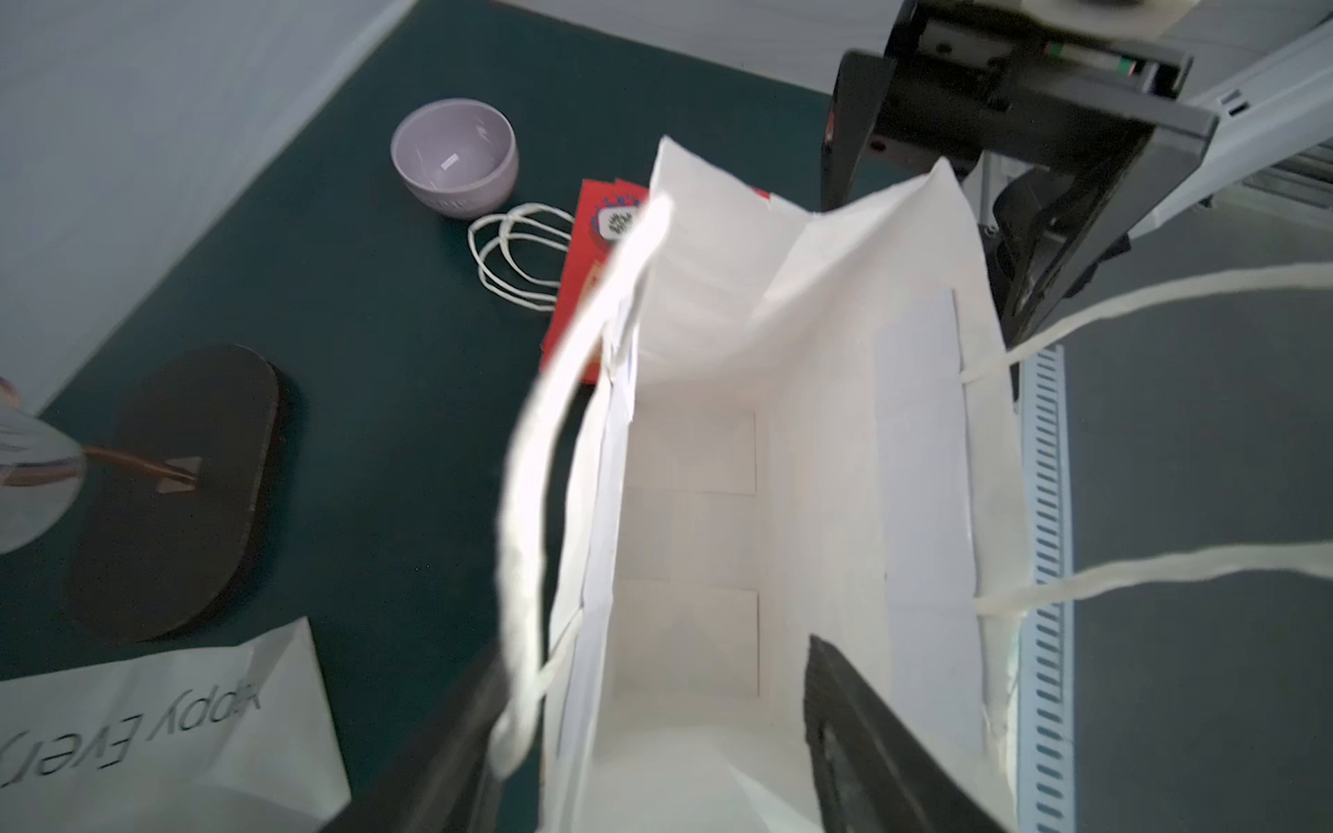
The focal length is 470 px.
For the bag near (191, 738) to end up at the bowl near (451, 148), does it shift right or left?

right

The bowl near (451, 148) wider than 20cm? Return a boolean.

false

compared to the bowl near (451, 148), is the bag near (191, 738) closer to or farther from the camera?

closer

